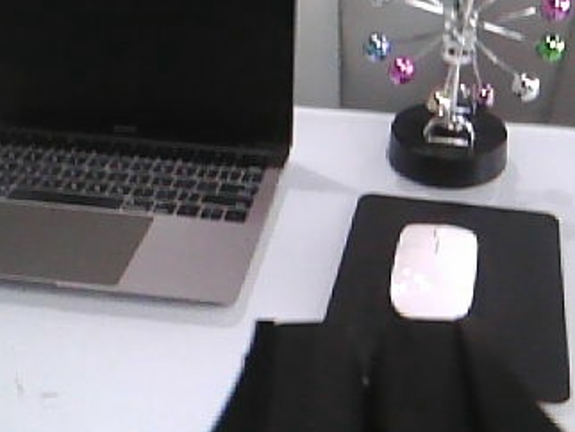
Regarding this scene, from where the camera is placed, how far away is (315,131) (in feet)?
2.674

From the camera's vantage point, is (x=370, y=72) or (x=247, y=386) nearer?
(x=247, y=386)

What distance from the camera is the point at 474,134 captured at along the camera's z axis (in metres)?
0.747

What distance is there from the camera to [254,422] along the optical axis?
9.5 cm

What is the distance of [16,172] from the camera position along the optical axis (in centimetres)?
74.6

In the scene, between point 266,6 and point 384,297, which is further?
point 266,6

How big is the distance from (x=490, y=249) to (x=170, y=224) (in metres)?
0.246

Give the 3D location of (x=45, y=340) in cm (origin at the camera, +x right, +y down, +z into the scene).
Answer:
(-15.7, 8.0, 60.0)

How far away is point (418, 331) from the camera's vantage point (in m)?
0.112

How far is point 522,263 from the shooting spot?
65.3cm

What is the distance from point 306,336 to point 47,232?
59.7 cm

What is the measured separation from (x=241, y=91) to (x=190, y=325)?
0.236m

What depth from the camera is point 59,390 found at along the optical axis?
1.855 ft

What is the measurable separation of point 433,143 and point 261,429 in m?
0.661

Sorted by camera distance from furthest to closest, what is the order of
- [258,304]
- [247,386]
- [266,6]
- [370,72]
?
1. [370,72]
2. [266,6]
3. [258,304]
4. [247,386]

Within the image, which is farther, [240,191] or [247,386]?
[240,191]

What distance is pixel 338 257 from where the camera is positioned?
0.664 metres

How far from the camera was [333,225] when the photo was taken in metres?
0.696

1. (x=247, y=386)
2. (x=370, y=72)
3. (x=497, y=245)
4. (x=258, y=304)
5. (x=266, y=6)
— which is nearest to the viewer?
(x=247, y=386)

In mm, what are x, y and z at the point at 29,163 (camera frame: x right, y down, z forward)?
(-216, -45, 759)

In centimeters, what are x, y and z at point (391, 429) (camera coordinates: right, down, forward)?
(1.1, 2.2, 9.4)

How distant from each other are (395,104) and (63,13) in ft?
1.327

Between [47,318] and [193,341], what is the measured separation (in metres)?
0.103
